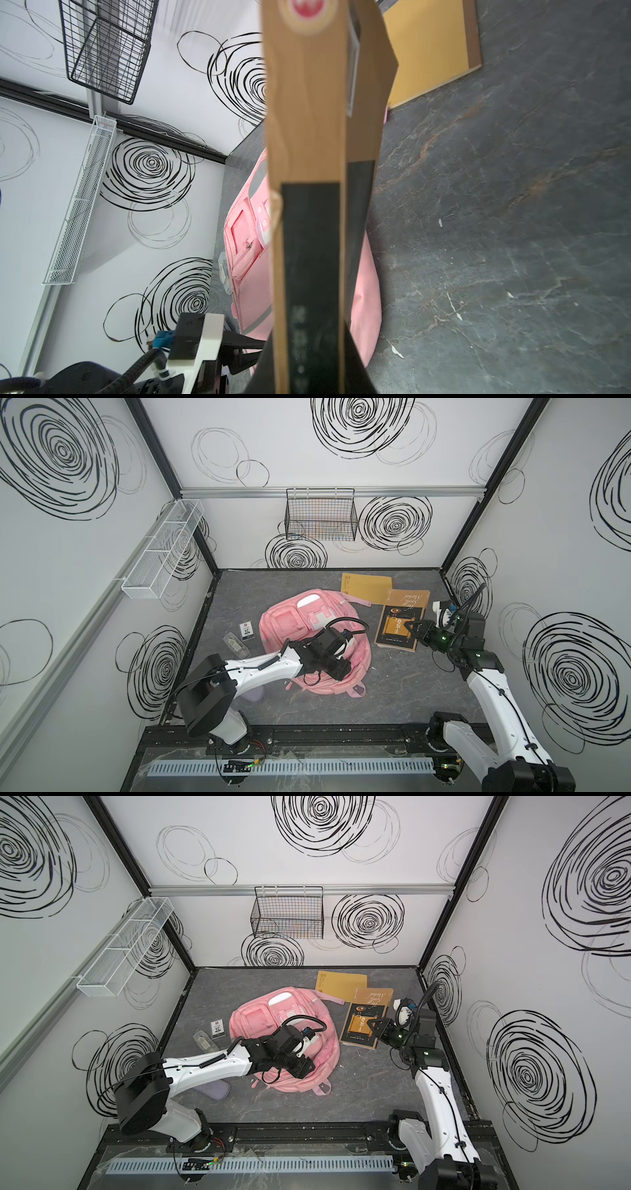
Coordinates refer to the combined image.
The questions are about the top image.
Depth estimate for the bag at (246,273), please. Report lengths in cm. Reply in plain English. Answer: The bag at (246,273) is at a depth of 45cm.
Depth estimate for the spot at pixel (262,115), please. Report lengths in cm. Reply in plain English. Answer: The spot at pixel (262,115) is at a depth of 74cm.
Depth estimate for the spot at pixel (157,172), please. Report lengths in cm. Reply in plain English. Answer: The spot at pixel (157,172) is at a depth of 81cm.
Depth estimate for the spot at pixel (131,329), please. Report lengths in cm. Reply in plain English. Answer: The spot at pixel (131,329) is at a depth of 67cm.
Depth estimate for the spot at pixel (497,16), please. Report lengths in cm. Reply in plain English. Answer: The spot at pixel (497,16) is at a depth of 25cm.
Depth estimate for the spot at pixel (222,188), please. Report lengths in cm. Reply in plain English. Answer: The spot at pixel (222,188) is at a depth of 95cm.
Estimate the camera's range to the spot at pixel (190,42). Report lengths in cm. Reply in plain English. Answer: The spot at pixel (190,42) sits 53cm from the camera.
